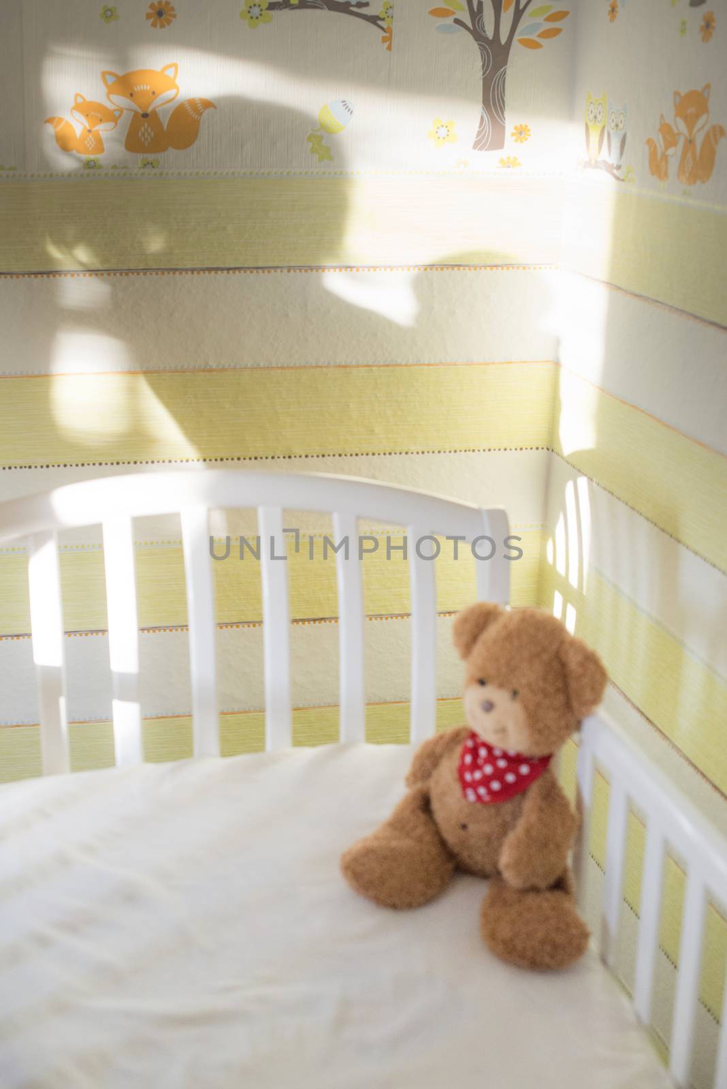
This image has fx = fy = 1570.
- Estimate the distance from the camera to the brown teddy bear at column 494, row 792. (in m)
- 1.42 m
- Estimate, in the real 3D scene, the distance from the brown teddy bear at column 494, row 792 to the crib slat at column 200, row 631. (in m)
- 0.41 m
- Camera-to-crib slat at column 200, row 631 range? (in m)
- 1.67 m
